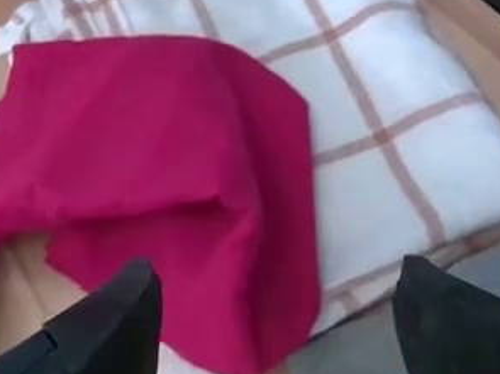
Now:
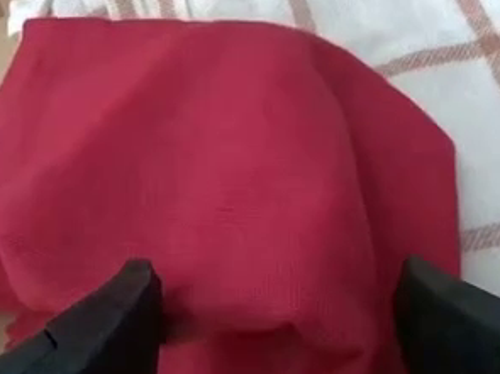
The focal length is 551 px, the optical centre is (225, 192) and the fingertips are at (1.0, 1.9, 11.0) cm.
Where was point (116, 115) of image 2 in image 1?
[89, 107]
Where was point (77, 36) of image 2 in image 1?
[54, 54]
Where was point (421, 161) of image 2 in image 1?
[287, 116]
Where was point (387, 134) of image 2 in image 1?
[267, 102]
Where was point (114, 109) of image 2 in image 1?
[87, 103]
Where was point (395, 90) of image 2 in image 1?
[271, 72]
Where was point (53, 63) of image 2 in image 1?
[40, 76]
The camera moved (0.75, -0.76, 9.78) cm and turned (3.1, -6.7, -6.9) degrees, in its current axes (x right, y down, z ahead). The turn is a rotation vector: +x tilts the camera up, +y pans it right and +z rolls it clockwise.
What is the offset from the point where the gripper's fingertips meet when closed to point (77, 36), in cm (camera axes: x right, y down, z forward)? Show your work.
Same point in image 1: (54, 54)
Lens distortion: small
With the camera's turn undone = (54, 54) rotated by (-3.1, 6.7, 6.9) degrees = (139, 74)
Shift in x = 139 - 77 = 62 px
Pixels from centre = 139 - 225 = -86 px
Depth = (focal length * move right - pixels from centre * move ahead) / shift = (551 * 0.75 - (-86) * 9.78) / 62 = (413.25 - (-841.08)) / 62 = 1254.33 / 62 = 20.2 cm
Right of the camera = (x - centre x) * depth / focal length = (77 - 225) * 20.2 / 551 = -5.4 cm
Down from the camera = (y - centre y) * depth / focal length = (36 - 192) * 20.2 / 551 = -5.7 cm
Offset = (right, down, depth) - fingertips = (-5.4, -5.7, 20.2) - (1.0, 1.9, 11.0) = (-6.4, -7.6, 9.2) cm
Between the fingers? no
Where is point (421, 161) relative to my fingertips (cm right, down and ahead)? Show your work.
Same point in image 1: (287, 116)
Lens distortion: small
With the camera's turn undone = (287, 116) rotated by (-3.1, 6.7, 6.9) degrees = (360, 157)
Shift in x = 360 - 421 = -61 px
Pixels from centre = 360 - 225 = 135 px
Depth = (focal length * move right - pixels from centre * move ahead) / shift = (551 * 0.75 - 135 * 9.78) / (-61) = (413.25 - 1320.3) / (-61) = -907.05 / (-61) = 14.9 cm
Right of the camera = (x - centre x) * depth / focal length = (421 - 225) * 14.9 / 551 = 5.3 cm
Down from the camera = (y - centre y) * depth / focal length = (161 - 192) * 14.9 / 551 = -0.8 cm
Offset = (right, down, depth) - fingertips = (5.3, -0.8, 14.9) - (1.0, 1.9, 11.0) = (4.3, -2.7, 3.9) cm
Between the fingers? no
